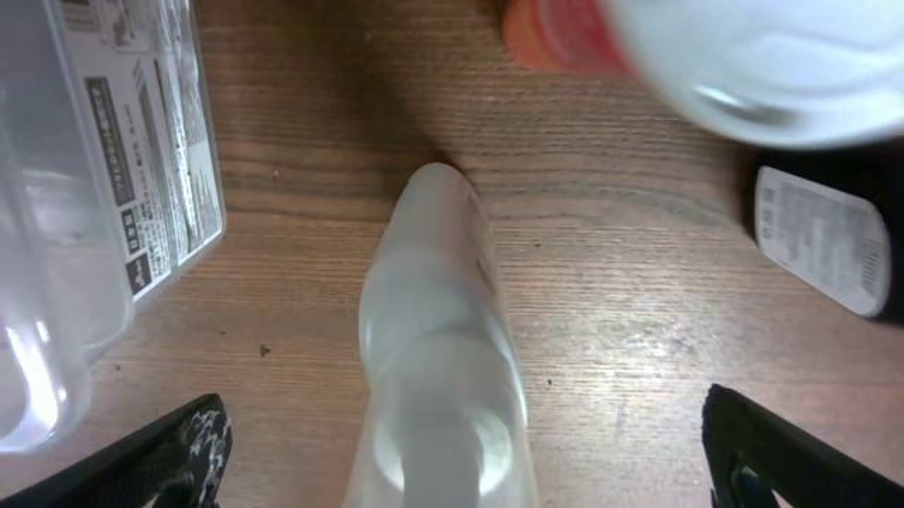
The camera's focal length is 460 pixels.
Could you estimate how far the dark bottle is from the camera? Measure in cm. Answer in a sentence.
Judging by eye, the dark bottle is 13.1 centimeters from the camera.
Looking through the gripper camera, what's the vertical distance between the gripper's aim line and the dark bottle? Measure in cm. Answer in a sentence.
In the wrist view, the vertical jog that puts the tool tip in line with the dark bottle is 3.2 centimeters up.
By how much, and which way, is the dark bottle off to the side of the gripper? Measure in cm. Answer in a sentence.
The lateral offset of the dark bottle from the gripper fingertips is 11.0 centimeters right.
